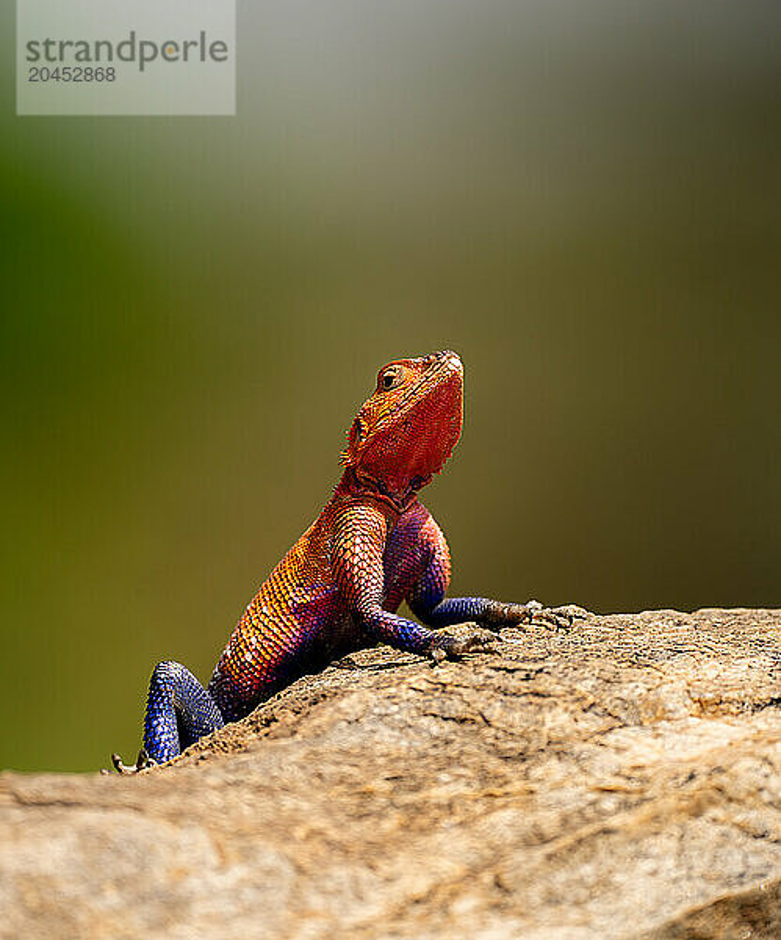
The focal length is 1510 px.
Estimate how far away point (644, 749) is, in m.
0.275
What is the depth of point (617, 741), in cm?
27.8
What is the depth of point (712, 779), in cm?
26.4
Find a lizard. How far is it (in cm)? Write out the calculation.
Position in the image: (346, 572)
Edge pixels: (135, 770), (459, 361)
Size in the image = √((459 - 135)² + (770 - 361)²) = 522 px
Real size ≈ 12.5 cm
Distance from the camera = focal length × real size / size in the image = 1510 × 12.5 / 522 = 36.2 cm
